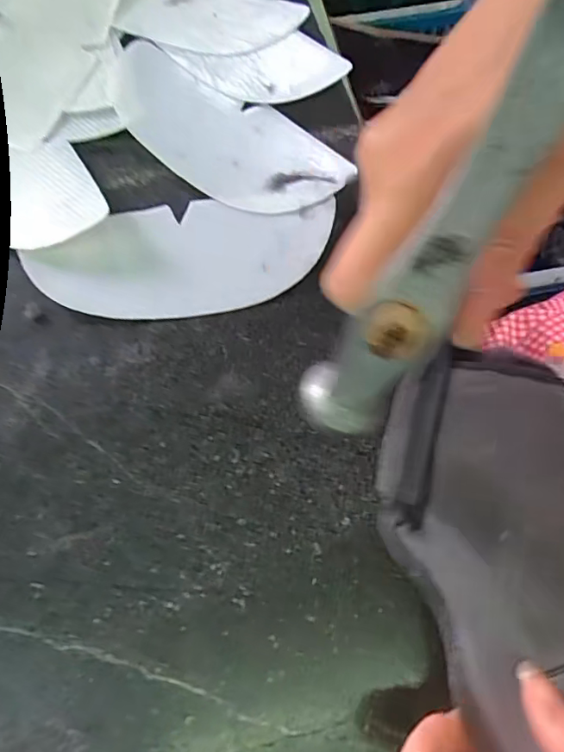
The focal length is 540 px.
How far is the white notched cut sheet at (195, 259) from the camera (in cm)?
28.6
